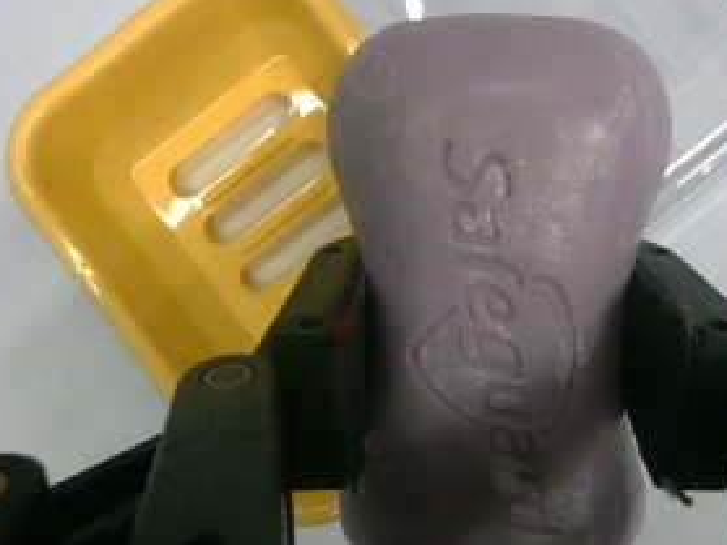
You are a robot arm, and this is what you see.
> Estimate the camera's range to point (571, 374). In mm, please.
70 mm
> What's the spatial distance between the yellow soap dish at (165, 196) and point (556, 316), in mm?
133 mm
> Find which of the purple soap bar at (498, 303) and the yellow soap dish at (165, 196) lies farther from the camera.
the yellow soap dish
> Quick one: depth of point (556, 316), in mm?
68 mm
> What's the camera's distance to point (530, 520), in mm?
73 mm
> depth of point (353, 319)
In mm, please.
78 mm
